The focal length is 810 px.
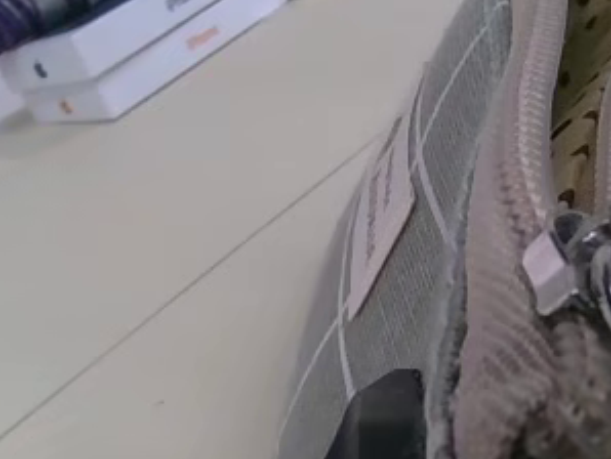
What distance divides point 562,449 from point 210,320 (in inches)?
8.27

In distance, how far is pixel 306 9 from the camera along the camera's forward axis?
552 mm

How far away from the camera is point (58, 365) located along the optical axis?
270mm

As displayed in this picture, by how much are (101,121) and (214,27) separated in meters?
0.10

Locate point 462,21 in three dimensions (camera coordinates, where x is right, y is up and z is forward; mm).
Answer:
(26, 34, 136)

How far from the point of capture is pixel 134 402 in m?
0.23

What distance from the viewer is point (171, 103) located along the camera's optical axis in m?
0.49

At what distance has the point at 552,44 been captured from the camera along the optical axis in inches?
3.83

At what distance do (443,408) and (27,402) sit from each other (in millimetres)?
225

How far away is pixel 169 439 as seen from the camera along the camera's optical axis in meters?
0.21

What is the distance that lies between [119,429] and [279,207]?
114 millimetres

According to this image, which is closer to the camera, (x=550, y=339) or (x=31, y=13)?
(x=550, y=339)

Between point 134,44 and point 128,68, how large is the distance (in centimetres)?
1.6

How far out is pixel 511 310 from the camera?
0.06m

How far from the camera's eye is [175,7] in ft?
1.73

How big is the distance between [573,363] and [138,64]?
18.95 inches

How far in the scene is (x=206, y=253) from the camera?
301 millimetres

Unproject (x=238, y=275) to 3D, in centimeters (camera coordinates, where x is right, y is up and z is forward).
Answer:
(-2.2, -1.6, 27.5)

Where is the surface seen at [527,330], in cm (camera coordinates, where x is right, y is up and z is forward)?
(1.7, -0.8, 5.9)
